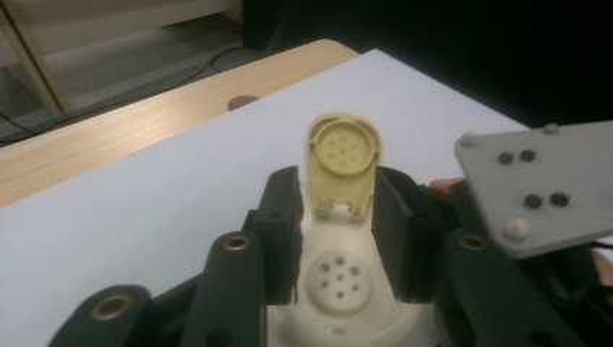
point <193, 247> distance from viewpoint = 10 inches
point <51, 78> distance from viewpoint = 45 inches
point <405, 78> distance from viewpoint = 18 inches
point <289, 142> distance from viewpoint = 13 inches
